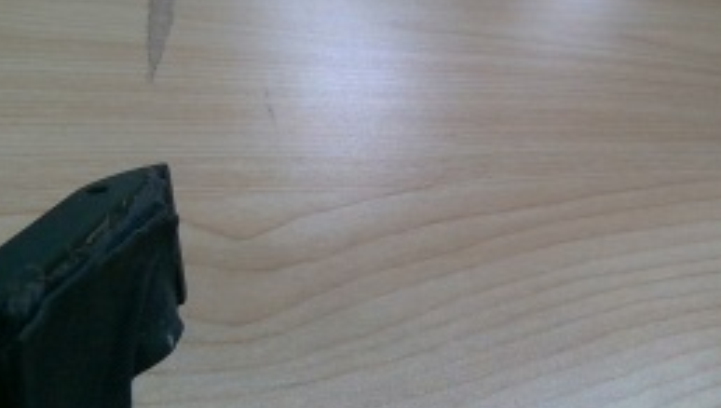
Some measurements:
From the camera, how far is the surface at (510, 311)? From the viewpoint of this photo, the surface at (510, 311) is 15.5 centimetres away.
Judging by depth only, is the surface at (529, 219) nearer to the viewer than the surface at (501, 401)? No.
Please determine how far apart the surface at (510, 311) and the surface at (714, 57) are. From the surface at (510, 311) to the surface at (714, 57) it is 21.2 centimetres.
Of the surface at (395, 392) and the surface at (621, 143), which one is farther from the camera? Of the surface at (621, 143) and the surface at (395, 392), the one farther from the camera is the surface at (621, 143).
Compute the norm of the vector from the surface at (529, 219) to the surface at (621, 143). The surface at (529, 219) and the surface at (621, 143) are 6.4 centimetres apart.
